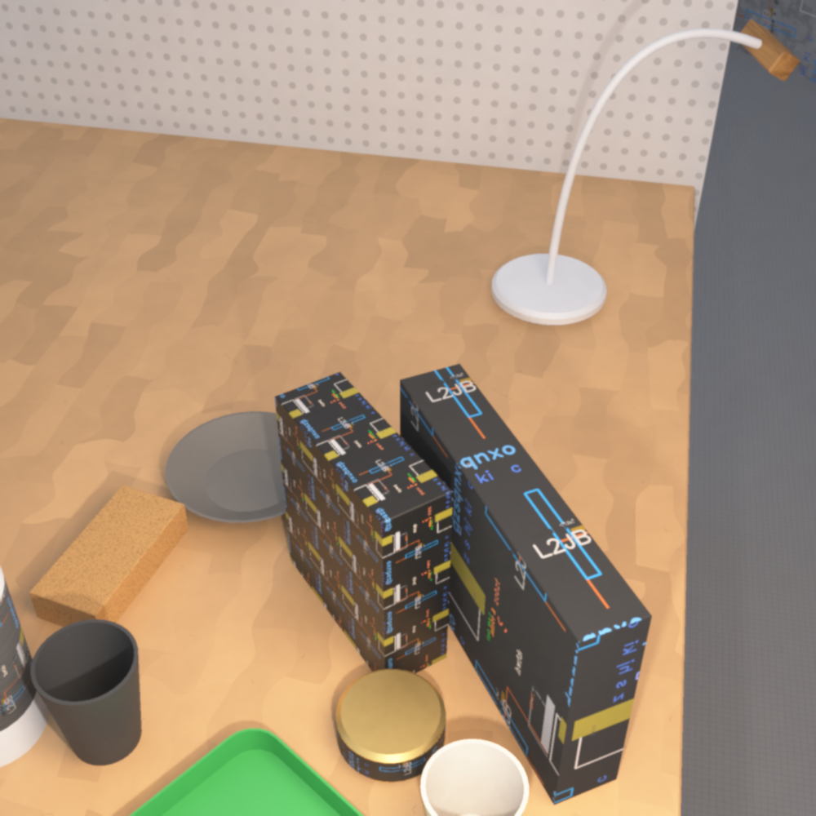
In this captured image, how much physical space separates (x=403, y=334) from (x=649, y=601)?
0.453 m

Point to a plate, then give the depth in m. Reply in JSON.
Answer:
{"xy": [229, 468], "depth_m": 1.124}

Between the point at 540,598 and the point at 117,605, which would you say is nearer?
the point at 540,598

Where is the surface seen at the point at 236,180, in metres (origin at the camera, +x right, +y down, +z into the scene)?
(-0.239, -0.316, 1.576)

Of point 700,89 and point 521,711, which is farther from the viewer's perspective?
point 700,89

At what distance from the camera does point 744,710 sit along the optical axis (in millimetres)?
1678

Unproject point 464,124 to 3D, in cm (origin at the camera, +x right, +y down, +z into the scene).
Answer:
(7.9, -39.4, 157.6)

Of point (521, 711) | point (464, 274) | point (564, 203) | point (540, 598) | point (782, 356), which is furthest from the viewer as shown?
point (782, 356)

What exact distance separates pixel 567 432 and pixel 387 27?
0.659 m

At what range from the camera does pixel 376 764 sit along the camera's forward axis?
845mm

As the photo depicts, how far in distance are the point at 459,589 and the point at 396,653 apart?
7.3 cm

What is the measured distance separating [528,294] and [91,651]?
2.228 ft

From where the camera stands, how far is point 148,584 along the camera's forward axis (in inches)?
39.92

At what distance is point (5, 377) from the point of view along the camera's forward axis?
48.84 inches

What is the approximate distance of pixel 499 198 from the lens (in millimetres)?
1539

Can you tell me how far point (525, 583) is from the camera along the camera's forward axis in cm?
78.3

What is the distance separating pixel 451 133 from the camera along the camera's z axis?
5.213ft

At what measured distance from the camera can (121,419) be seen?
46.75 inches
